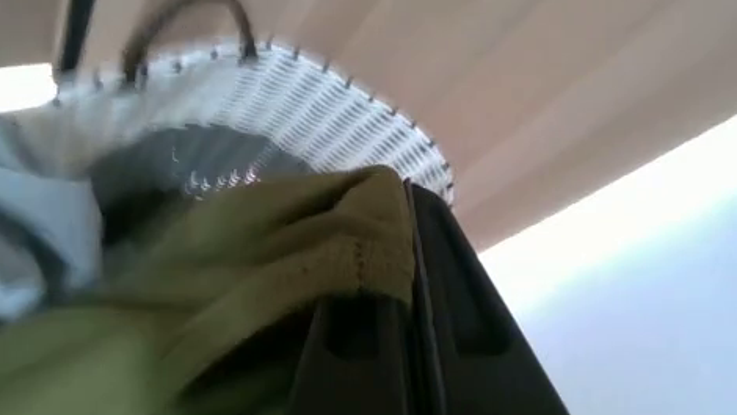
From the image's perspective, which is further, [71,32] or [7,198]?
[71,32]

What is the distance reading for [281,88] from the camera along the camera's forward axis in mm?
598

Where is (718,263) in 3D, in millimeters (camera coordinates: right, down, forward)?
(499, 81, 726)

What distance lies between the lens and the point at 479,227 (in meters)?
1.058

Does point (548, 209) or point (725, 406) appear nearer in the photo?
point (725, 406)

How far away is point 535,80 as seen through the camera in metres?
0.746

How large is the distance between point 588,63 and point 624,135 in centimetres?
17.0

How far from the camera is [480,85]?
75.8cm

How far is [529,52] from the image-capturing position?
0.706m

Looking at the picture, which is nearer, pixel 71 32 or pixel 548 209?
pixel 71 32

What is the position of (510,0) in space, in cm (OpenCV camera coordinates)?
(17.9, -25.8, 64.6)

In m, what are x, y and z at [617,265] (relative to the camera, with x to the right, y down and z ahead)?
(0.417, 0.098, 0.855)

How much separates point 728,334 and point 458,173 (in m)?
0.463

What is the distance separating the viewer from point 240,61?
533 millimetres

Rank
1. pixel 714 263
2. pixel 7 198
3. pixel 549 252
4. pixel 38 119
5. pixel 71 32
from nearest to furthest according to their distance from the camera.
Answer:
1. pixel 7 198
2. pixel 38 119
3. pixel 71 32
4. pixel 714 263
5. pixel 549 252

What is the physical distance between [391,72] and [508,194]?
0.364 metres

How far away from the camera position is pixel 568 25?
670 mm

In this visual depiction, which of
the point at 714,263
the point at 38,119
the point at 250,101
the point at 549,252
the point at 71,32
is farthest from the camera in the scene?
the point at 549,252

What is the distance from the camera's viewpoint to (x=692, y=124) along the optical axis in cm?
78.0

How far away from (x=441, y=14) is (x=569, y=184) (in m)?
0.423

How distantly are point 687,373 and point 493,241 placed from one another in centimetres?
45.0

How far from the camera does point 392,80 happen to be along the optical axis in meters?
0.762

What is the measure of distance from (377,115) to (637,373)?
55.0 cm
